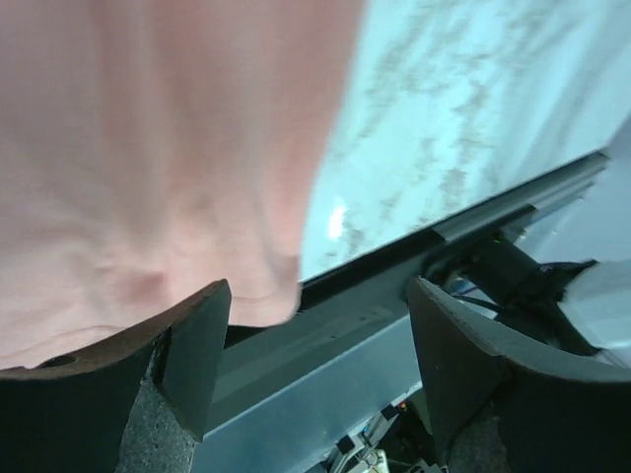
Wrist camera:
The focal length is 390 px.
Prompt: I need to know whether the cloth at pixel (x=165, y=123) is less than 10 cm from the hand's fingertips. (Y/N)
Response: Y

